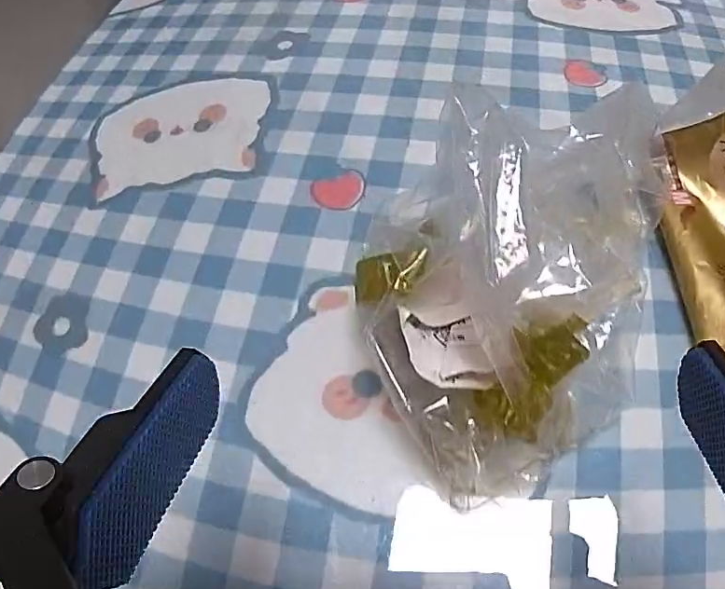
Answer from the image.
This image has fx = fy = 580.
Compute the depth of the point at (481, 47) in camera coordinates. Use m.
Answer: 0.286 m.
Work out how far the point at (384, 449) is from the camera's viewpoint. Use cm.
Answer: 18.4 cm.
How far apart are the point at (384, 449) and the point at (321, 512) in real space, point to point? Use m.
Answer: 0.030 m.
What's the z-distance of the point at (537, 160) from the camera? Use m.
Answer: 0.142 m.
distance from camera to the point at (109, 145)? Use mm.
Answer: 276 mm.
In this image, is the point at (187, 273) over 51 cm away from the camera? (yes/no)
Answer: No.
